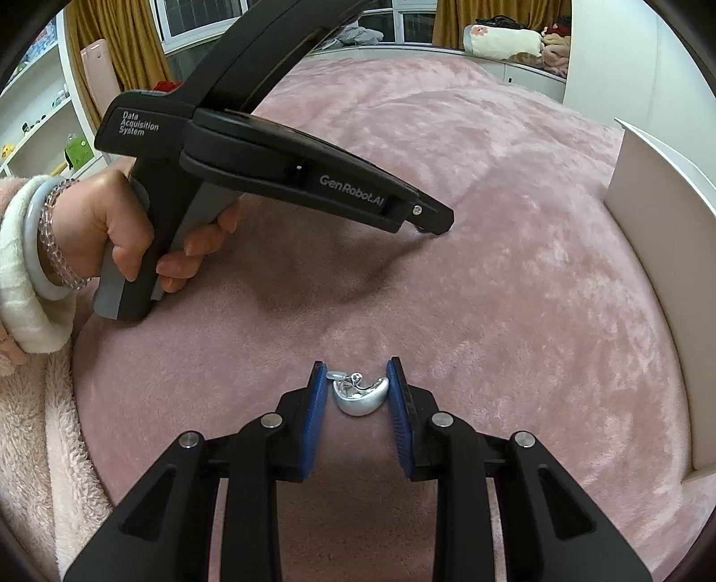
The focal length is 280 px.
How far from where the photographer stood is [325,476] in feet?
0.323

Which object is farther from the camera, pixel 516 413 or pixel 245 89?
pixel 516 413

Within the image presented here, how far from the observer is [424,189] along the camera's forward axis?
0.187 metres

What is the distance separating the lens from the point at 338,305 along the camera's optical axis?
5.59 inches

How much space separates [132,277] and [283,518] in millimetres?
137

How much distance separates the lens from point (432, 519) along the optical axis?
8.5 cm

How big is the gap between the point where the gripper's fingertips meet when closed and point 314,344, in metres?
0.026

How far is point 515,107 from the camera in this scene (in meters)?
0.312

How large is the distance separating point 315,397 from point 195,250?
92 mm

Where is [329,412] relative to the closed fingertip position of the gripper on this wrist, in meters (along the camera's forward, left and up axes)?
(-0.015, 0.014, -0.014)

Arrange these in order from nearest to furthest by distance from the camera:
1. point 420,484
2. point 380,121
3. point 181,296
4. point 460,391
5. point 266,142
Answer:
point 266,142
point 420,484
point 460,391
point 181,296
point 380,121

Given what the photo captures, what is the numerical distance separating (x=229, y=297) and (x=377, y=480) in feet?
0.392

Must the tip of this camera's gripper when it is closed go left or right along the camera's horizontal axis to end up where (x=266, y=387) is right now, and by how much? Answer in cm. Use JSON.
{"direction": "left", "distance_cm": 4.4}

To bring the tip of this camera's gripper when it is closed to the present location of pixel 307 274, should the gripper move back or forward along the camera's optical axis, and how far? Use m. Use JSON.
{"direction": "forward", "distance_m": 0.020}

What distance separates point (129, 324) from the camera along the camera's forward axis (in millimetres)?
135

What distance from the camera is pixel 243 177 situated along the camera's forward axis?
0.066 m

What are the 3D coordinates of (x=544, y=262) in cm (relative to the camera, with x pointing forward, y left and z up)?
(14.4, -11.8, 2.2)

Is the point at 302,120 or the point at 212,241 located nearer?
the point at 212,241

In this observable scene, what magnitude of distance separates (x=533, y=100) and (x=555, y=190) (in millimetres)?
369

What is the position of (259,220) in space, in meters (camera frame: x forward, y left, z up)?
(0.167, 0.065, 0.050)

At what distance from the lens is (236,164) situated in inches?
2.50

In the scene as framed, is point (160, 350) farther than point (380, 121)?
No

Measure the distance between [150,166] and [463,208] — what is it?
0.616ft

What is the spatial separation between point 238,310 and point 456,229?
0.460 ft

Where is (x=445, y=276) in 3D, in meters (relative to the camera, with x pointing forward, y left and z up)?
(0.147, -0.048, 0.012)

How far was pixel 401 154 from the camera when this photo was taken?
8.03 inches

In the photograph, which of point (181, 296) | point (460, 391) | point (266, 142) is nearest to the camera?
point (266, 142)
